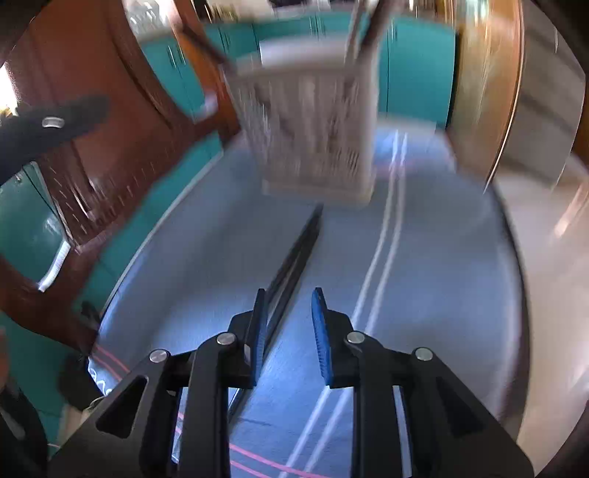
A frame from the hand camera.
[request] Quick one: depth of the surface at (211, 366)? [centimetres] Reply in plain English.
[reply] 6.1 centimeters.
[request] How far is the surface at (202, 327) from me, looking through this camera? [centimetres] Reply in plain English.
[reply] Somewhere near 17.6 centimeters.
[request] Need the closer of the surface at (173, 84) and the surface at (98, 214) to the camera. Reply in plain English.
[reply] The surface at (98, 214) is closer.
